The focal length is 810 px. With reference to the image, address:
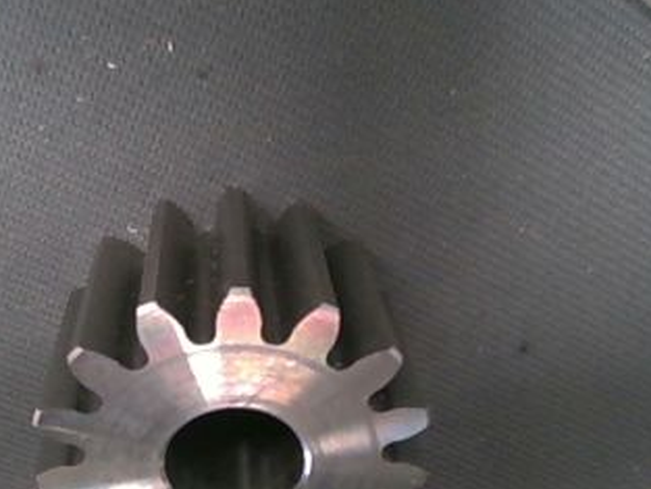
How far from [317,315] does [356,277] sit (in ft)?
0.06

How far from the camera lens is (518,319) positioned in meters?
0.11

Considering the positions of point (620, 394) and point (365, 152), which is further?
point (620, 394)

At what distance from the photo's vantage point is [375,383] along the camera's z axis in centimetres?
8.2

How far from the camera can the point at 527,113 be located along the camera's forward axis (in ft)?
0.32

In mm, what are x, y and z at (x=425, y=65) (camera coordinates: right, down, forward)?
(11, -20, 94)

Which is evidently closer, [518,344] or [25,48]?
[25,48]

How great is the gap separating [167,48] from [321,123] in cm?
1.9

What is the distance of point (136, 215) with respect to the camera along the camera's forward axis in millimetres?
97

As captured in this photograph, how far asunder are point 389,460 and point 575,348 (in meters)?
0.04

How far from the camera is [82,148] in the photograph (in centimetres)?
9.2

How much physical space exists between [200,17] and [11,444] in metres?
0.06

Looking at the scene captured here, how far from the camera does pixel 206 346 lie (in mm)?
78

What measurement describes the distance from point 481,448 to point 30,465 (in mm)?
66

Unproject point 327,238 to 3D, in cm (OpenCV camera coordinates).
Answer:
(0.0, -0.1, 10.1)

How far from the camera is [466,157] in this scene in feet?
0.33

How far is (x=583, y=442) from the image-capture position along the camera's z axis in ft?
0.40

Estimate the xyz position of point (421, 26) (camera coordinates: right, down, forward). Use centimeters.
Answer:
(1.0, -2.4, 9.2)

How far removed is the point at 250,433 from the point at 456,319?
0.112 ft

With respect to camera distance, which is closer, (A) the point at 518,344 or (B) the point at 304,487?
(B) the point at 304,487

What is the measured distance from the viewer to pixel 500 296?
0.11m
